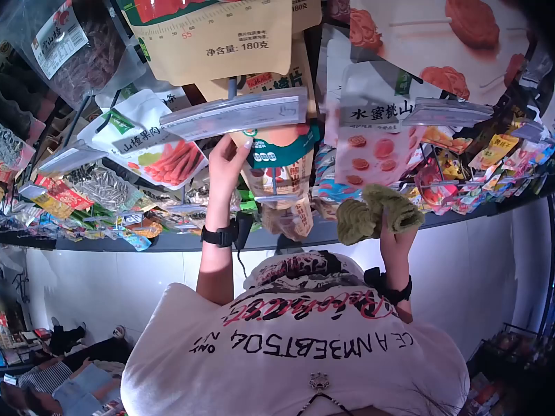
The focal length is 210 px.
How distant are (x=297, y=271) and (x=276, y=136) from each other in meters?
0.283

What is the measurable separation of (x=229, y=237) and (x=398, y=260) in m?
0.285

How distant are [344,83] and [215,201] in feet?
0.851

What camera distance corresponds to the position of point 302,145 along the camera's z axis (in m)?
0.371

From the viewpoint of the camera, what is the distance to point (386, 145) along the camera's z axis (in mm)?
278

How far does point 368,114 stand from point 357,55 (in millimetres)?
76

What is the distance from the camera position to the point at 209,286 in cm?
36.3

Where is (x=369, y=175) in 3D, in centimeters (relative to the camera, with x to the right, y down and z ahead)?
(15.7, -5.4, 33.8)

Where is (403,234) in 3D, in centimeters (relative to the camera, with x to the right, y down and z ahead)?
(18.3, 3.9, 27.0)

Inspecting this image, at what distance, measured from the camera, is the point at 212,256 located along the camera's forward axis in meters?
0.360

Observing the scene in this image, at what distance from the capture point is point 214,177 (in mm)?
336

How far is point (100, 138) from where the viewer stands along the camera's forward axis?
230 mm

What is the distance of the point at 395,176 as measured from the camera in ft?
1.136

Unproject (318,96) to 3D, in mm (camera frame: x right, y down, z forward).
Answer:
(72, -187, 321)

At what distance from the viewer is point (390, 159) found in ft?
0.995

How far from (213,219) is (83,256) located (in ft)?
6.982

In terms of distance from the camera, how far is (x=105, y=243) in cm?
134.6

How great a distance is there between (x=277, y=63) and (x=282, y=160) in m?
0.266
